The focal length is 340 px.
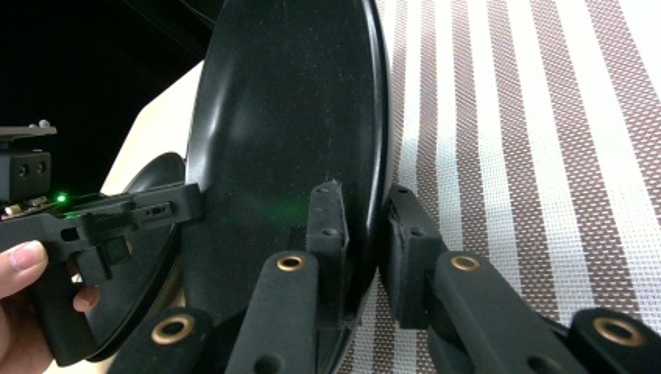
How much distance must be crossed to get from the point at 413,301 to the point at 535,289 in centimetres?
8.3

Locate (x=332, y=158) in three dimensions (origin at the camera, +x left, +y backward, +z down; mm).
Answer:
(-1, -133, -11)

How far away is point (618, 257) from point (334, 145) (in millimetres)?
109

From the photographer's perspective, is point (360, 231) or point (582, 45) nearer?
point (360, 231)

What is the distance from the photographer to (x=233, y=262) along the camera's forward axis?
193 millimetres

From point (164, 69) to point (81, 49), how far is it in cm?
32.6

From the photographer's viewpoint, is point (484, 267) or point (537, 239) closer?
point (484, 267)

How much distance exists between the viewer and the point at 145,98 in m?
1.519

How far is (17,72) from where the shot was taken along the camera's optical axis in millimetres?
1181

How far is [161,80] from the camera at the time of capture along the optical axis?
158.0cm

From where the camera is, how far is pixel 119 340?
0.277 metres

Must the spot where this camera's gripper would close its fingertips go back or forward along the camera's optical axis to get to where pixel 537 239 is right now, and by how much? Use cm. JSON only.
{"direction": "forward", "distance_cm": 2.5}

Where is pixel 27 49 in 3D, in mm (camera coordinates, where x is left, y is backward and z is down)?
(1080, -1204, -491)

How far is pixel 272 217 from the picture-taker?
0.585 feet

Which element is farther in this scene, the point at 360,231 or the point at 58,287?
the point at 58,287

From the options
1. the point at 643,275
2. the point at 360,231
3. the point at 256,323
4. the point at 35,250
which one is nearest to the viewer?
the point at 256,323

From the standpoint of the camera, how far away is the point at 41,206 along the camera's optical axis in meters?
0.222

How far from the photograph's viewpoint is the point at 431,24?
9.46 inches

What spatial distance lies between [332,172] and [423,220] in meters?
0.057

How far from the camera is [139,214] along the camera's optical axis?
215mm

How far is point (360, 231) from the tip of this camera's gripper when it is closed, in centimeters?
2.8

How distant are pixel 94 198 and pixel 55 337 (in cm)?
9.3

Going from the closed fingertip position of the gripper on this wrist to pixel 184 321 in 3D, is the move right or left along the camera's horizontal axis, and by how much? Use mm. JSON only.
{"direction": "left", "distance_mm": 33}

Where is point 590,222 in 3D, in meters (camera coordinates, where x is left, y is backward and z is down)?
(-0.099, -0.128, 0.014)

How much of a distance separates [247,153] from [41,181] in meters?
0.151

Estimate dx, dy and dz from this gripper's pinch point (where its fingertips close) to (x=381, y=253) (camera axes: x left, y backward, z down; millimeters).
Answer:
(-4, 25, 11)

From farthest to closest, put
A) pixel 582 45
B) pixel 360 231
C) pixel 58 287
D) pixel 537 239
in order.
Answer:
pixel 58 287 → pixel 582 45 → pixel 537 239 → pixel 360 231
